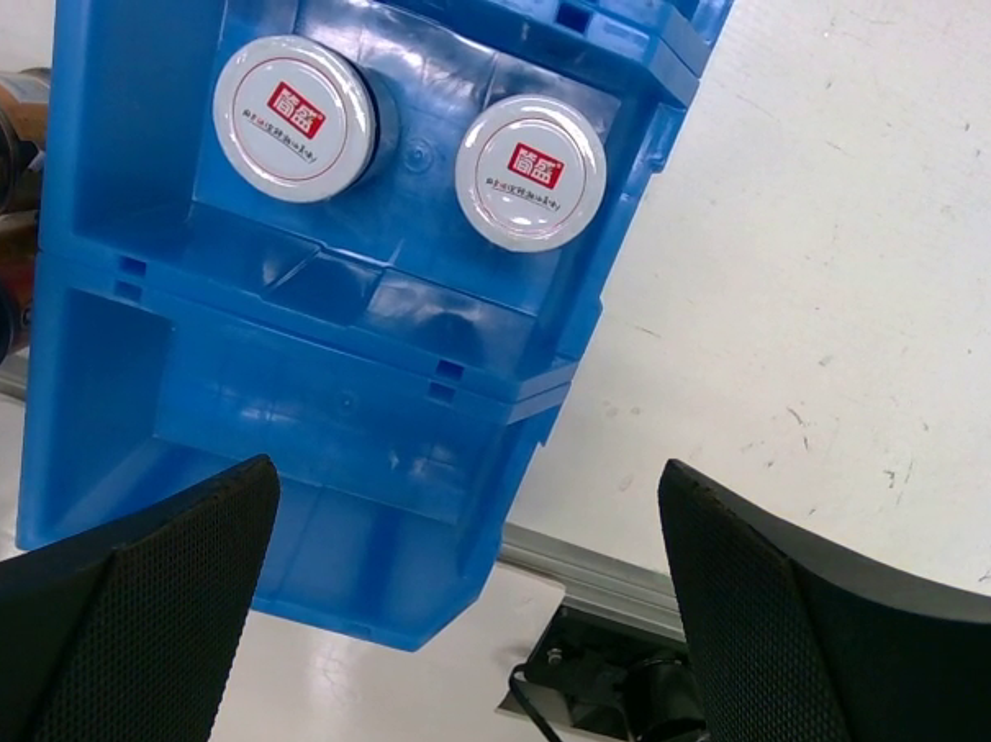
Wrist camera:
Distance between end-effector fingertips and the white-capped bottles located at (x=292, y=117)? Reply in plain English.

About 0.176 m.

